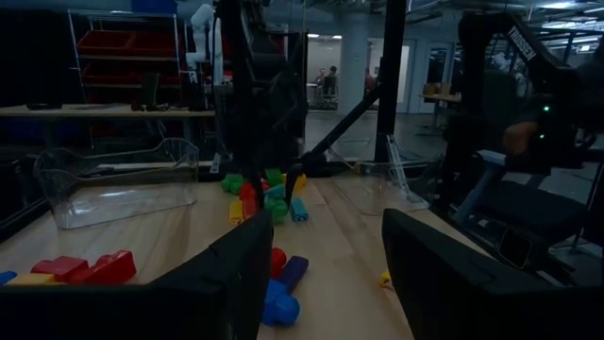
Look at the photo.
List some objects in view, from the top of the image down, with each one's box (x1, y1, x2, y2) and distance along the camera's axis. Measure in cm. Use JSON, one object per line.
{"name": "red storage bin", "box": [76, 30, 134, 56], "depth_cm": 370.3}
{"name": "red storage bin", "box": [127, 32, 184, 58], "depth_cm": 381.4}
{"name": "red storage bin", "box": [82, 60, 141, 84], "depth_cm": 373.3}
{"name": "clear plastic bin", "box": [34, 139, 198, 230], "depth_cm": 65.9}
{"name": "wooden desk", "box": [0, 178, 481, 340], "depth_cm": 36.5}
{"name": "yellow toy block", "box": [229, 199, 243, 226], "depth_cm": 54.1}
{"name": "red toy block", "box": [69, 250, 137, 285], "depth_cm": 37.0}
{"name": "red toy block", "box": [31, 256, 89, 282], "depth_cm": 35.3}
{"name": "purple toy block", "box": [277, 256, 309, 294], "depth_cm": 38.3}
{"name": "blue plastic toy", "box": [262, 256, 309, 326], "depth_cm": 31.0}

